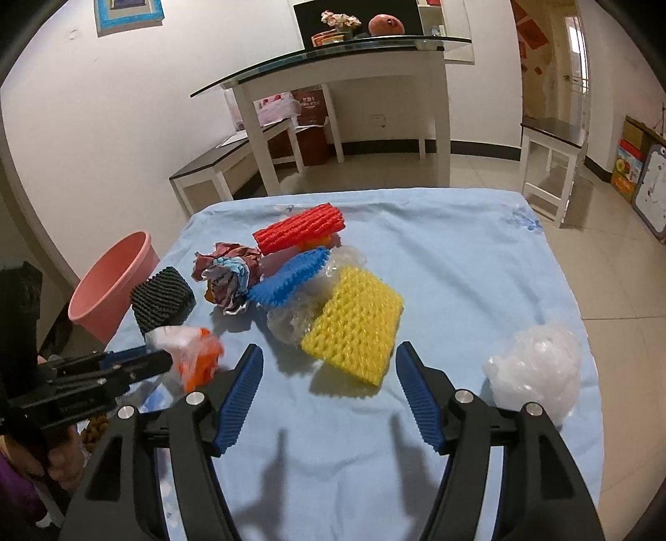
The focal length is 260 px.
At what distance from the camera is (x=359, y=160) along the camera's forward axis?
5.635 ft

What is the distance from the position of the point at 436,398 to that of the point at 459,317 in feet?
0.412

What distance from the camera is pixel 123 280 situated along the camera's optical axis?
0.914 feet

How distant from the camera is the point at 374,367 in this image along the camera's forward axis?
156 millimetres

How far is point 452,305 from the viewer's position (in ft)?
0.630

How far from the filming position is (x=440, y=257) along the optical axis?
230mm

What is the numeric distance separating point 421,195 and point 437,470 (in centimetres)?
28.9

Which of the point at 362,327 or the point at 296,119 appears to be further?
the point at 296,119

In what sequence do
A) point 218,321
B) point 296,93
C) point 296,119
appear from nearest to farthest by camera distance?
point 218,321 < point 296,93 < point 296,119

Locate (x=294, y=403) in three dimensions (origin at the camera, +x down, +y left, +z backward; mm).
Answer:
(86, 26, -165)

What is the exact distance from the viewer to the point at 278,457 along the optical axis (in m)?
0.137

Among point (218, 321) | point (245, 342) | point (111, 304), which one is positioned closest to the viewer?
point (245, 342)

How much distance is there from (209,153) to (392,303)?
4.383ft

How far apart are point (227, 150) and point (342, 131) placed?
1036mm

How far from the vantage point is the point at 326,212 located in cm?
25.5

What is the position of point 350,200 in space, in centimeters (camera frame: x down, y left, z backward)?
(-10.5, -2.5, -31.8)

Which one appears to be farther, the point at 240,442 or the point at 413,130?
the point at 413,130

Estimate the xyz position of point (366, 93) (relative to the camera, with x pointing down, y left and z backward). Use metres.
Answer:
(-1.338, -0.245, -1.440)

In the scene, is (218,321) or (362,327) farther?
(218,321)

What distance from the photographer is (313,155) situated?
173.2 cm

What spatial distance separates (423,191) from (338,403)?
268 mm

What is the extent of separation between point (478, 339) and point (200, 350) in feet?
0.696

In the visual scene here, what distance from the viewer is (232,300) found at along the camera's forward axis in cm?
21.7
